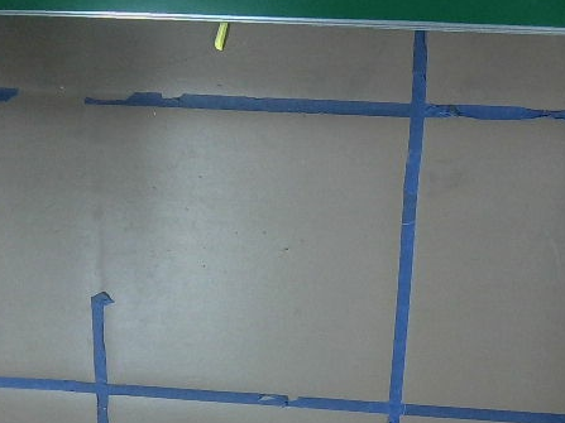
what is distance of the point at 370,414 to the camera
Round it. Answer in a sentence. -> From the viewpoint of this photo, the point at 370,414 is 47 centimetres away.
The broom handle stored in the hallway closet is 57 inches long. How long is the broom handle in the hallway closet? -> The broom handle is 57 inches long.
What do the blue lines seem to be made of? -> Adhesive tape, probably masking tape
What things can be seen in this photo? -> Blue strips, a small yellow piece, a green edge, a brownish-grey surface
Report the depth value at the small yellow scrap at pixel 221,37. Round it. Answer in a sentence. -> The distance from the camera to the small yellow scrap at pixel 221,37 is 43 centimetres.
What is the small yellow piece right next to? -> The green edge at the top
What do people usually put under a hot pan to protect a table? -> A trivet
